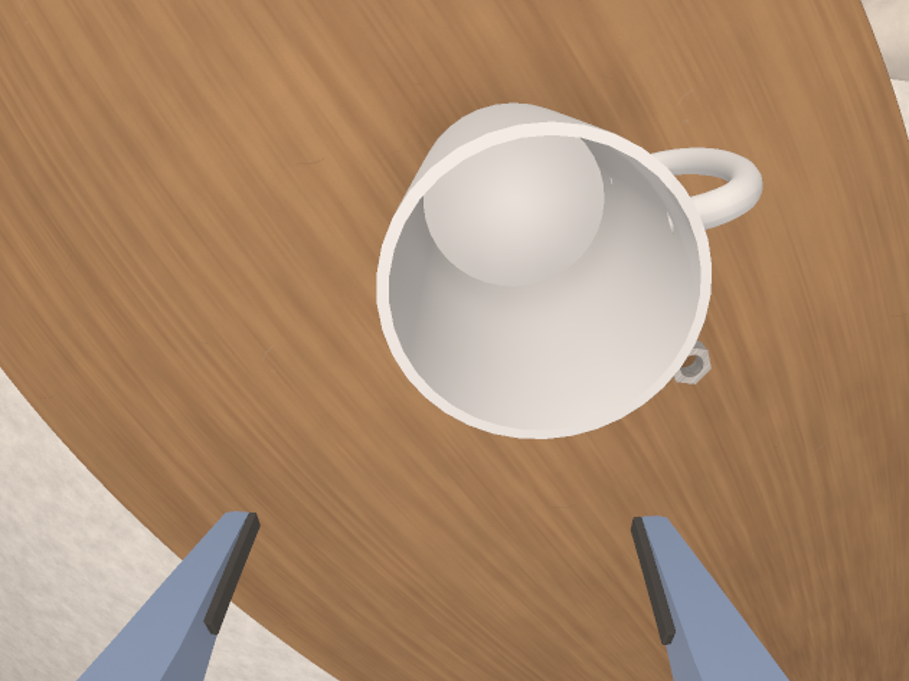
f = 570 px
1. Which horizontal and vertical shift centers the end effector on the mug near (551, 269), in cm?
4.1 centimeters right; 1.9 centimeters up
2. Which horizontal and vertical shift centers the end effector on pixel (517, 221), in cm?
2.6 centimeters right; 4.1 centimeters up
3. Which horizontal and vertical shift centers the end effector on pixel (601, 612), in cm?
9.2 centimeters right; 23.0 centimeters down
4. Which horizontal and vertical shift centers the end effector on pixel (865, 110), in cm?
19.6 centimeters right; 10.5 centimeters up
5. What's the forward offset of pixel (601, 612) from the fingertips along the tool axis, in cm?
13.8 centimeters
6. Current distance from fingertips to the nut near (696, 367), in cm?
18.2 centimeters
7. What is the forward (approach-axis) distance from the jaw tips to the mug near (551, 269), in cm?
13.5 centimeters
